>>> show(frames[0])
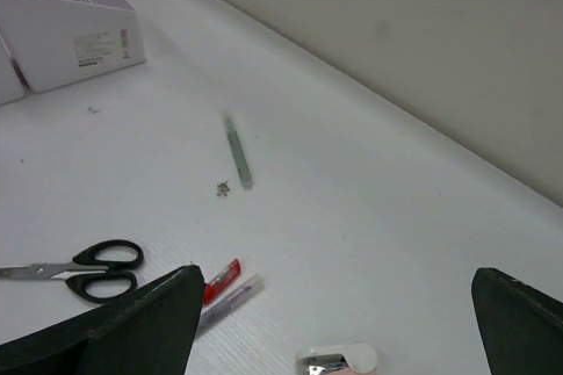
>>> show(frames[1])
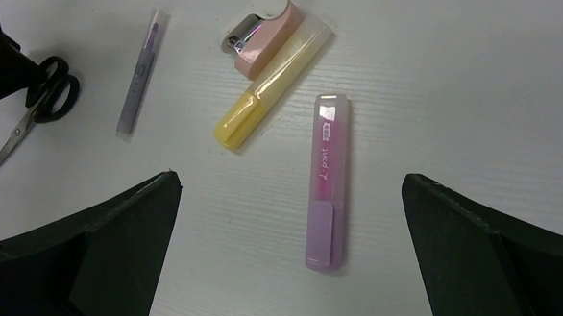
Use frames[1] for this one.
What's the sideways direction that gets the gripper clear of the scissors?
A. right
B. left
A. right
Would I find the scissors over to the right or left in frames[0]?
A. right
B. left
B. left
